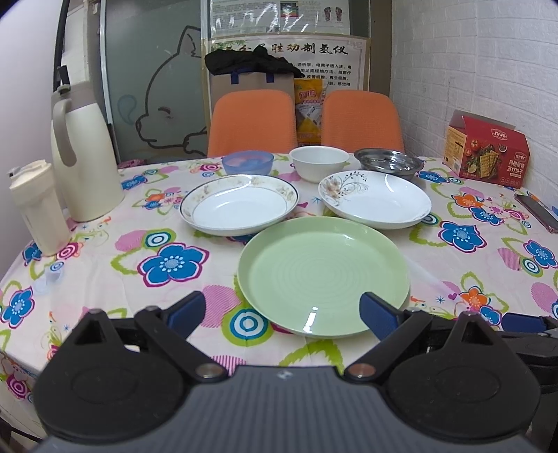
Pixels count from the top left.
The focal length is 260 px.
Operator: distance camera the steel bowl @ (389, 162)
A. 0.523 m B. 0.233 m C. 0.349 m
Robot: A. 0.523 m
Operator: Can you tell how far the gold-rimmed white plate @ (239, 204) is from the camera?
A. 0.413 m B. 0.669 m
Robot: A. 0.413 m
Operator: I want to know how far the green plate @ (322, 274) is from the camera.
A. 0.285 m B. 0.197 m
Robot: A. 0.285 m
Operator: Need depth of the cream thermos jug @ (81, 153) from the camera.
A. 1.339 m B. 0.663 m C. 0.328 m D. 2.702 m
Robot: C. 0.328 m
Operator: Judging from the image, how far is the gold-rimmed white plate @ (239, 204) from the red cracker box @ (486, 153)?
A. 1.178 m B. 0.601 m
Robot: B. 0.601 m
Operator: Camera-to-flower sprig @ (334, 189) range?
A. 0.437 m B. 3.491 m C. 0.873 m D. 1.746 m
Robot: A. 0.437 m
